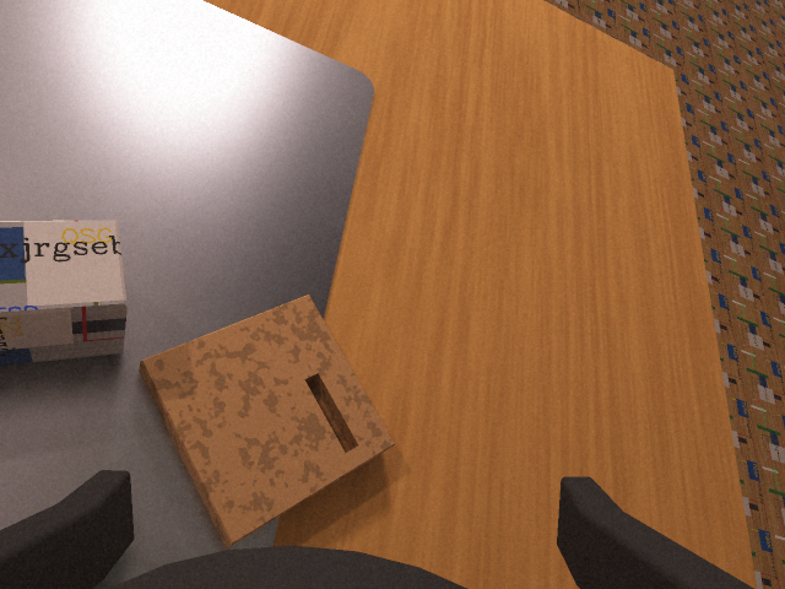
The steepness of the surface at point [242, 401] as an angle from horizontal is 0°.
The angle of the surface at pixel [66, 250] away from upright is 90°.
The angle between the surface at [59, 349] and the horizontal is 90°.
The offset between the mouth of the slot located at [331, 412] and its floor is 8 millimetres.
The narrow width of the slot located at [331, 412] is 5 millimetres.
